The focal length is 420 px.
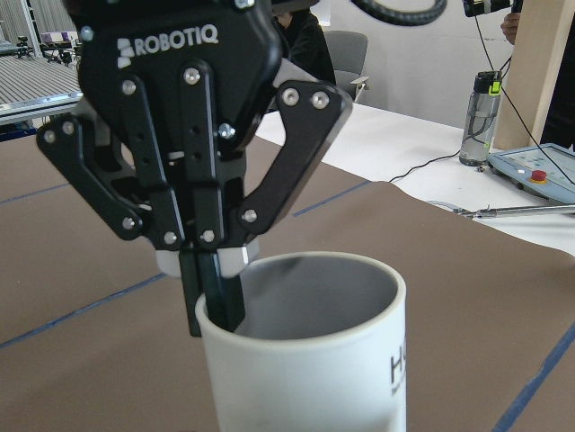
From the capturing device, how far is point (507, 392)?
1.264 feet

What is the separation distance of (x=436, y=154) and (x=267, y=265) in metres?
1.08

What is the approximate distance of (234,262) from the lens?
0.559ft

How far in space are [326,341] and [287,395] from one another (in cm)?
2.4

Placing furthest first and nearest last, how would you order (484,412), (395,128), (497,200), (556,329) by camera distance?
(395,128)
(497,200)
(556,329)
(484,412)

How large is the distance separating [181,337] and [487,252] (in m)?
0.42

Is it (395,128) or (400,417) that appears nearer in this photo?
(400,417)

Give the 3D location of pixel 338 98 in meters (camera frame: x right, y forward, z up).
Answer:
(0.017, 0.145, 0.040)

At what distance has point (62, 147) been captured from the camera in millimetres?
178

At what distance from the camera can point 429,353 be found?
42.9 centimetres

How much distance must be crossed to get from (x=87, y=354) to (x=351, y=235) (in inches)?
15.00

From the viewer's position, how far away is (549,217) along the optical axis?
0.84m

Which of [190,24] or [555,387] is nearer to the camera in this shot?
[190,24]

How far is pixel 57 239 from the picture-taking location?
649 millimetres

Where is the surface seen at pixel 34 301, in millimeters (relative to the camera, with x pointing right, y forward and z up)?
(-320, 522, -110)

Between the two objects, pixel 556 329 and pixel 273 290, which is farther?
pixel 556 329

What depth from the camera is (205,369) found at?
0.42 meters

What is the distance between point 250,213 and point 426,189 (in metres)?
0.89

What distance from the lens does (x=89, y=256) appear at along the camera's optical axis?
606mm

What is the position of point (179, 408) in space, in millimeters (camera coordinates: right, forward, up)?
(-101, 383, -178)

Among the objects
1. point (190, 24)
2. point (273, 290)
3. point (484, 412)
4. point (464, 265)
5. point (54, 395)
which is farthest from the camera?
point (464, 265)

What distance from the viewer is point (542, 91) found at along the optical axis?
1.06 metres

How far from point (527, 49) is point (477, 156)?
0.29m
